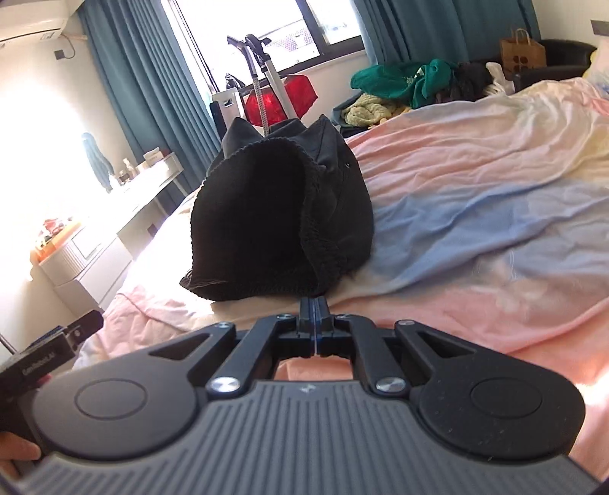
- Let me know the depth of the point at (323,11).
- 1.40 m
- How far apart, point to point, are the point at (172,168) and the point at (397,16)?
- 1.74 m
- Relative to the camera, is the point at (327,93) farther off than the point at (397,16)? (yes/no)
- Yes
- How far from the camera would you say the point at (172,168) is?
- 1.75 m
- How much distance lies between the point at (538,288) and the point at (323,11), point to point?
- 1.93 m
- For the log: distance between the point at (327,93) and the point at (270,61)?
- 0.67 m
